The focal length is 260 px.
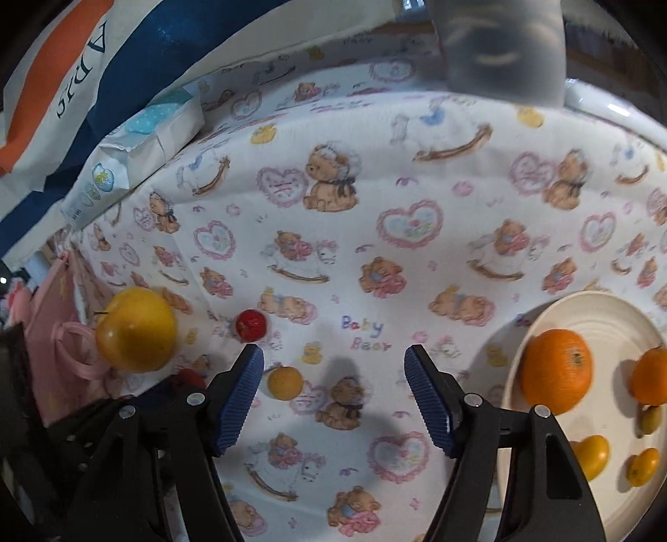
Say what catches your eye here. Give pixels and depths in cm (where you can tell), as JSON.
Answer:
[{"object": "white plate", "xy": [600, 317]}, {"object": "grey container", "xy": [500, 46]}, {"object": "cherry", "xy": [250, 325], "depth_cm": 19.0}, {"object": "small tan fruit", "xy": [284, 382], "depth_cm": 15.2}]

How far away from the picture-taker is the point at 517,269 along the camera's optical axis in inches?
5.23

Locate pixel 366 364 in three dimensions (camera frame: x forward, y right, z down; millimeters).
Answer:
(168, 22, 57)

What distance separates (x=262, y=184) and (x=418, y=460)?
7.03 inches

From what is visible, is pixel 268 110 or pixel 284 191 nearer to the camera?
pixel 284 191

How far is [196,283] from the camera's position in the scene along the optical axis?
0.660ft

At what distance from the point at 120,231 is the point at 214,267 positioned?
11.8cm

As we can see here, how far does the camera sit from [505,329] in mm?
153

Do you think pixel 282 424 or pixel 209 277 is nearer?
pixel 282 424

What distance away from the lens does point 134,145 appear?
123 mm

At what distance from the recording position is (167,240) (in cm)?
17.6

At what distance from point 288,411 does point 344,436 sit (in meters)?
0.043

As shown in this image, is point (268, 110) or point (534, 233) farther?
point (268, 110)

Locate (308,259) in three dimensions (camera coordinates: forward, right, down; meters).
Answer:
(0.162, -0.016, -0.014)

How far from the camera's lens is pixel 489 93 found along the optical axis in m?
0.084

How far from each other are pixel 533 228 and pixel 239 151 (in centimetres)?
16.8

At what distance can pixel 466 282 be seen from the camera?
0.149m

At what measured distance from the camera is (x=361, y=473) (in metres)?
0.117
